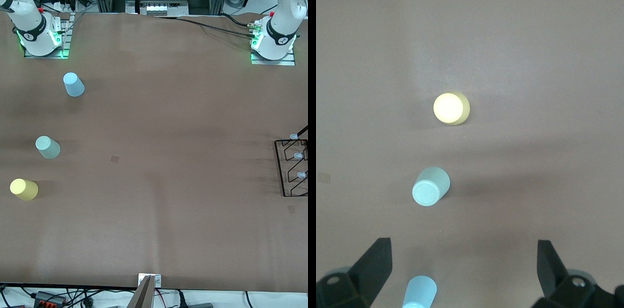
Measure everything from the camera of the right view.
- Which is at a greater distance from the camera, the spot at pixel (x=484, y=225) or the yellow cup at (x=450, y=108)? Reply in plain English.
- Of the spot at pixel (x=484, y=225) and the yellow cup at (x=450, y=108), the camera is farther from the spot at pixel (x=484, y=225).
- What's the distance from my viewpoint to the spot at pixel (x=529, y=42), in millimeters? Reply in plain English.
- The spot at pixel (x=529, y=42) has a depth from the camera of 522 mm.
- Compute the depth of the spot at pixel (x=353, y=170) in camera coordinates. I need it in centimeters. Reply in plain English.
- From the viewpoint of this photo, the spot at pixel (x=353, y=170) is 60 cm away.
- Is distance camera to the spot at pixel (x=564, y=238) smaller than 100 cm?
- Yes.
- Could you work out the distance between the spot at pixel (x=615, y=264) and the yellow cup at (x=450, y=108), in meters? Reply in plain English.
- A string stretched from the spot at pixel (x=615, y=264) to the yellow cup at (x=450, y=108) would measure 0.56 m.
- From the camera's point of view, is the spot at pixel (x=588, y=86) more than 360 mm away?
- Yes.
